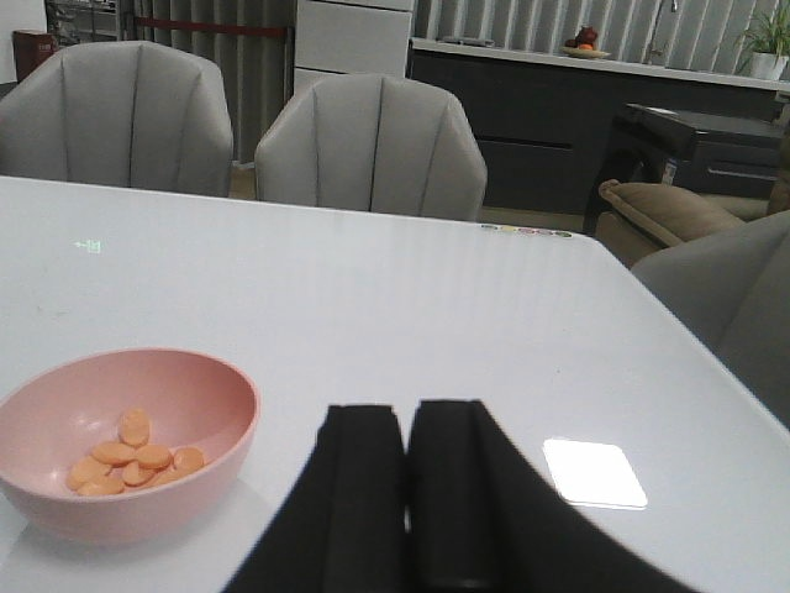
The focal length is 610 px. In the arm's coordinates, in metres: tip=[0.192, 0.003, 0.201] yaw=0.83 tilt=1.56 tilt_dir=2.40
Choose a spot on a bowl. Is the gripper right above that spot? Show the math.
Bowl: pixel (201, 402)
Spot straight below the gripper: (406, 449)
Error right in the image ≈ -0.120 m
Error up in the image ≈ 0.240 m
Image right, in the arm's axes = (cos(yaw), sin(yaw)) = (cos(0.83), sin(0.83)) = (0.675, 0.738)
Image up, in the arm's axes = (-sin(yaw), cos(yaw)) = (-0.738, 0.675)
Move = error right * image right + error up * image up = -0.120 * (0.675, 0.738) + 0.240 * (-0.738, 0.675) = (-0.258, 0.073) m
Goal = tip + move = (0.192, 0.003) + (-0.258, 0.073) = (-0.066, 0.076) m
Distance to move = sqrt((-0.258)^2 + 0.073^2) = 0.268 m
Lined up (within 0.02 m)? 0.268 >= 0.02, so no
